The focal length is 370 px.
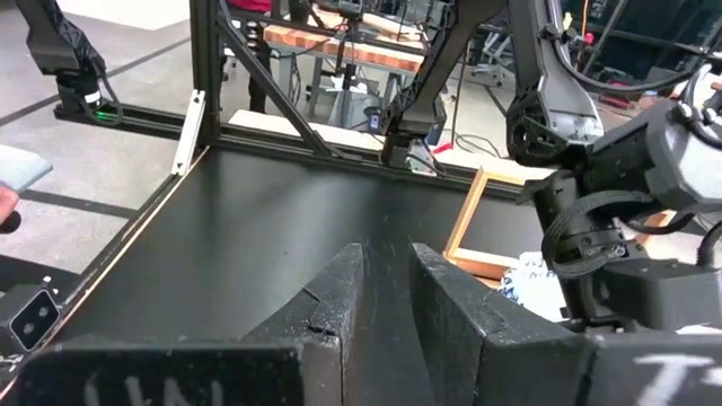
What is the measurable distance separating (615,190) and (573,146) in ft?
0.160

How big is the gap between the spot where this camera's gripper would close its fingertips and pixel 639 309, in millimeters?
210

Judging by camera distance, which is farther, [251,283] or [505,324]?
[251,283]

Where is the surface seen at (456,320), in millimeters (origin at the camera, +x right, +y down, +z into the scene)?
(19, 23, 73)

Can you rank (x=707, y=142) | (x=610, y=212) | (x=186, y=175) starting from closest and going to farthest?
(x=707, y=142)
(x=610, y=212)
(x=186, y=175)

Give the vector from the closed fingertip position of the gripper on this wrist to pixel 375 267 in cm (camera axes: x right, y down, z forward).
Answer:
(1.2, 7.0, 40.9)

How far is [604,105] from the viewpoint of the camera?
16.507ft

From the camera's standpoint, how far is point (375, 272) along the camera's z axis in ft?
1.678

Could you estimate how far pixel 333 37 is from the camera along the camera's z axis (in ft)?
5.905

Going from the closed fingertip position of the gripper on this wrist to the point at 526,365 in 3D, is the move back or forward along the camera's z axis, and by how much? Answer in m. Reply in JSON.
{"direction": "back", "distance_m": 0.059}

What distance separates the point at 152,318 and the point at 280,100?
0.425 m

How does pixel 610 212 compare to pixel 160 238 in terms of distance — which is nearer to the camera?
pixel 610 212

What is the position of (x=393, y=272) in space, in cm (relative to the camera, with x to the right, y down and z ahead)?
(4.8, 9.5, 51.7)

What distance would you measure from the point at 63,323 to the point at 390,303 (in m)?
0.355

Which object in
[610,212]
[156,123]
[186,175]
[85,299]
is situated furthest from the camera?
[156,123]

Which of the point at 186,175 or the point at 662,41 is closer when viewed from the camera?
the point at 186,175

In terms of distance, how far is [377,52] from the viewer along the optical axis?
181.3 cm

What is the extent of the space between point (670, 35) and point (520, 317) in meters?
6.170

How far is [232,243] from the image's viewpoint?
1.673 feet

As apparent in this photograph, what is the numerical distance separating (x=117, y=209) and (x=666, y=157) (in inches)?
83.95

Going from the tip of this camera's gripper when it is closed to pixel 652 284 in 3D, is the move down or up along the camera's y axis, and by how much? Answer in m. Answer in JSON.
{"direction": "down", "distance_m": 0.030}

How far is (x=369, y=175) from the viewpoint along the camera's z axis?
0.736 metres

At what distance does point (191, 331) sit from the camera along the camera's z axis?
388mm

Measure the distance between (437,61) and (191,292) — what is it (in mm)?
469

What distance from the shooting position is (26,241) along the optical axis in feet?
5.153

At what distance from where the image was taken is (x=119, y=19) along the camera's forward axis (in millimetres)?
4363

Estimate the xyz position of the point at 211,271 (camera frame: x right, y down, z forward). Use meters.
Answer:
(-0.185, 0.084, 0.461)
